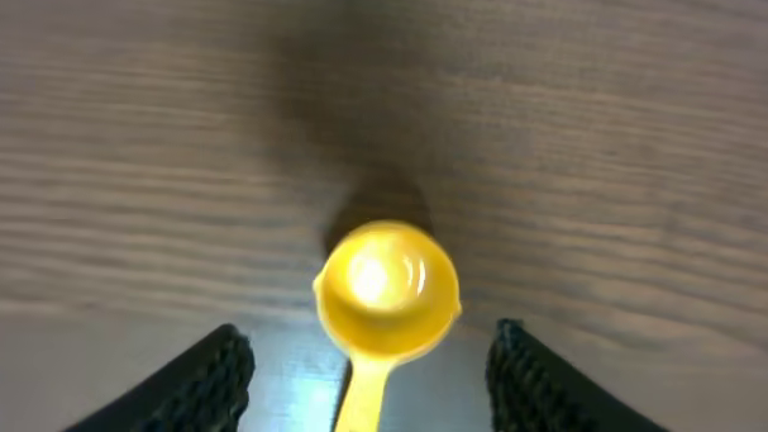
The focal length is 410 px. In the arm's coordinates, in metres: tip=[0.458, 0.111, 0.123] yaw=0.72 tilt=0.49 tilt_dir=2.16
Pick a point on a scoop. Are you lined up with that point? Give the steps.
Scoop: at (386, 290)
Going straight down, the gripper lands at: (355, 280)
Offset right in the image ~ 0.016 m
Offset up in the image ~ -0.006 m
Image right, in the arm's axes = (cos(yaw), sin(yaw)) = (cos(0.72), sin(0.72)) = (0.752, 0.659)
Image up, in the arm's axes = (-sin(yaw), cos(yaw)) = (-0.659, 0.752)
Move = offset right * image right + offset up * image up = 0.016 * (0.752, 0.659) + (-0.006) * (-0.659, 0.752) = (0.016, 0.006) m
New position = tip + move = (0.458, 0.111) + (0.016, 0.006) = (0.474, 0.117) m
Length of the move = sqrt(0.016**2 + 0.006**2) = 0.017 m
Lined up (within 0.02 m)? 0.017 < 0.02, so yes
